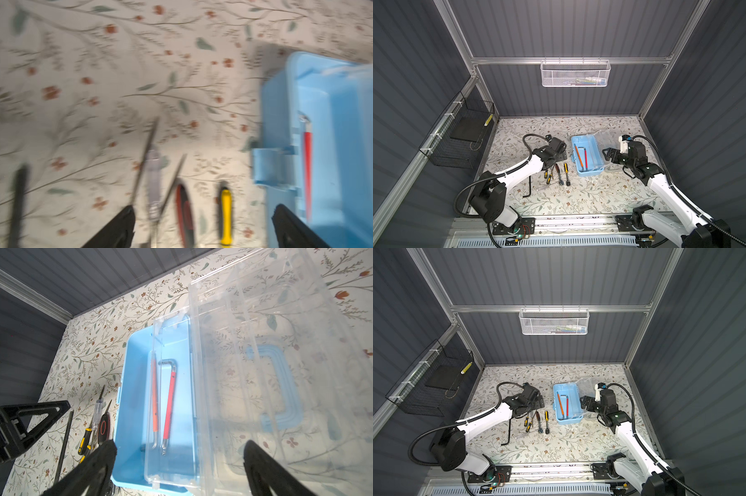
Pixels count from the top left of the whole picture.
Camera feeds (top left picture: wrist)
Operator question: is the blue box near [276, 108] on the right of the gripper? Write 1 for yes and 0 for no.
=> 1
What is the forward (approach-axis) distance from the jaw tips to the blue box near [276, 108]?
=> 13.1 centimetres in the pointing direction.
